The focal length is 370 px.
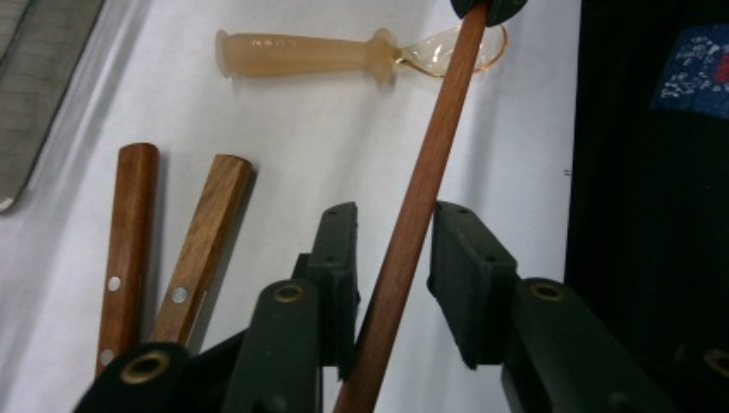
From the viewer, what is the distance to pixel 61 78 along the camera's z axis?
177 mm

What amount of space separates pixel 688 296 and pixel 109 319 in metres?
0.239

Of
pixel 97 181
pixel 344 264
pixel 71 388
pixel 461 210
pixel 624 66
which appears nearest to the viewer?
pixel 344 264

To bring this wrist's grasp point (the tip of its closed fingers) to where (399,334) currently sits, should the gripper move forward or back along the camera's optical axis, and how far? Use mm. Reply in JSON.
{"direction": "forward", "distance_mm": 33}

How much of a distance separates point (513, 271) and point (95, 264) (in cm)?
17.2

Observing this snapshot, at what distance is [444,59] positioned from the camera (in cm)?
17.6

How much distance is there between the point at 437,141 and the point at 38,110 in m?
0.187

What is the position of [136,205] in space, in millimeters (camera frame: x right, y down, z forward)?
(-95, -1, 155)

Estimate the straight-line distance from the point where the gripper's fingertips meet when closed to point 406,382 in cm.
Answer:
6.6

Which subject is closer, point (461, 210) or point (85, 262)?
point (461, 210)

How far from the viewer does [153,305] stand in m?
0.155

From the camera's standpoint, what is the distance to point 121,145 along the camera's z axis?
17.5 centimetres

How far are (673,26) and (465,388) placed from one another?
22.1 centimetres

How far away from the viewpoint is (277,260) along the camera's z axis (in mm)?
157

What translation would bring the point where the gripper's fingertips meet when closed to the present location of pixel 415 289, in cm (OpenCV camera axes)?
(1.1, 2.6, 3.6)

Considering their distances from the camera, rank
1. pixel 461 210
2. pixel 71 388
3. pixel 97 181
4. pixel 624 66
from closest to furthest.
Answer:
pixel 461 210, pixel 71 388, pixel 97 181, pixel 624 66

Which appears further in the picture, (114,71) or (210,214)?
(114,71)

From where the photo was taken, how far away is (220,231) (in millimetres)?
152

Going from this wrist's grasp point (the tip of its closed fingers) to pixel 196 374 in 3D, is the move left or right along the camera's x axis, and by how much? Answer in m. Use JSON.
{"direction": "left", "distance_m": 0.036}

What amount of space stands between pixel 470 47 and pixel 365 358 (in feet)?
0.254

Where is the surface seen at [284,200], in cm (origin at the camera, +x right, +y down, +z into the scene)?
(-3.5, -0.3, 16.3)

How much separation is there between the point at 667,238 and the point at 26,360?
281 mm

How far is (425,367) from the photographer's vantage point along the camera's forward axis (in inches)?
5.62

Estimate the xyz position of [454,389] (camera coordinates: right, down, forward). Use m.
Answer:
(0.034, 0.069, 0.140)

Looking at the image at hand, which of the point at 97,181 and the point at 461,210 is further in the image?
the point at 97,181

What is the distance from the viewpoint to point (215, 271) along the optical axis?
157 millimetres

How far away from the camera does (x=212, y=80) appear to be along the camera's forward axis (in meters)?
0.182
